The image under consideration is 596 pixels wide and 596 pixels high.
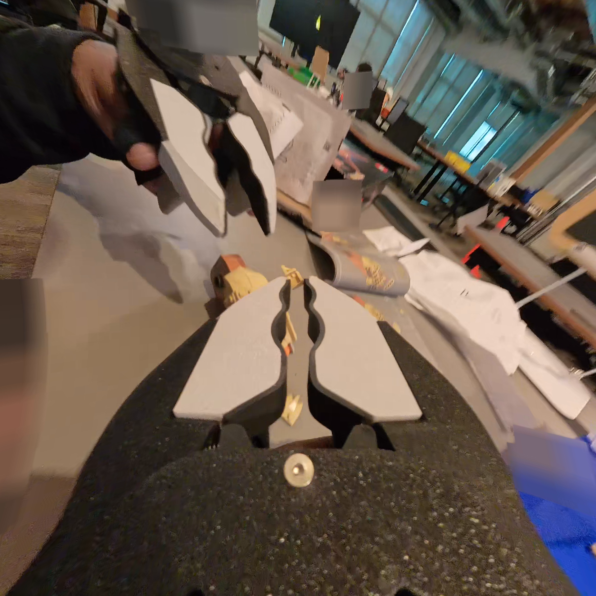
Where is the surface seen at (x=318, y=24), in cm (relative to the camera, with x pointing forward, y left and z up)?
(418.0, -34.0, 456.9)

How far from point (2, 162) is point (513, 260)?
1998 millimetres

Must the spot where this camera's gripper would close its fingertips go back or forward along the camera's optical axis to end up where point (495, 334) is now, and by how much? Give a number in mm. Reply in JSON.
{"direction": "forward", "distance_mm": 218}

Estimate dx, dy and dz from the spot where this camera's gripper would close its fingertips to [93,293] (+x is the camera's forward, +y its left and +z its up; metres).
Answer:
(0.044, 0.154, -0.006)

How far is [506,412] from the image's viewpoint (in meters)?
0.292

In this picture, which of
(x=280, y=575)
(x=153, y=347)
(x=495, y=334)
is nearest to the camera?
(x=280, y=575)

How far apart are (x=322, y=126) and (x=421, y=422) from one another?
1.373 feet

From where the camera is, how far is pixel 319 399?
0.071 meters

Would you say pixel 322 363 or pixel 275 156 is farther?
pixel 275 156

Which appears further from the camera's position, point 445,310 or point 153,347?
point 445,310

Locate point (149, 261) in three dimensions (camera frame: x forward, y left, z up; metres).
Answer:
(0.229, 0.136, 0.033)

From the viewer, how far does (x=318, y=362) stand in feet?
0.257

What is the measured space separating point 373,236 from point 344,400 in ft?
1.505

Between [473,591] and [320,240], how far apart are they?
1.170 feet

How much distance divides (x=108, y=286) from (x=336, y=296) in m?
0.187

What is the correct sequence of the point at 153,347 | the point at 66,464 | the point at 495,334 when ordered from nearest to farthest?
the point at 66,464 → the point at 153,347 → the point at 495,334

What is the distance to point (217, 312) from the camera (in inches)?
8.84

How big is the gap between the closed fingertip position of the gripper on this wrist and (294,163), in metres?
0.336

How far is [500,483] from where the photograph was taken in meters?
0.052

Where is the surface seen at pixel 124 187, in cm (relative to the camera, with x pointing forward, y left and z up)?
(27.8, 19.3, 12.3)

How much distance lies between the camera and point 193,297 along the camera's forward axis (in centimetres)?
22.4

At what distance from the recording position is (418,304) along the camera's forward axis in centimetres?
38.3

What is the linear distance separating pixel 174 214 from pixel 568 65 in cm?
772.5

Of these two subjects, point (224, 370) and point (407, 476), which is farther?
point (224, 370)

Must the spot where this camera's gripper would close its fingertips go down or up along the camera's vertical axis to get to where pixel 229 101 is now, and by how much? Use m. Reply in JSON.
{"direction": "up", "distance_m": 0.133}

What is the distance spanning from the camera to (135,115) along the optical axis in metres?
0.148

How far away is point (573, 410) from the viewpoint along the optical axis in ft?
1.243
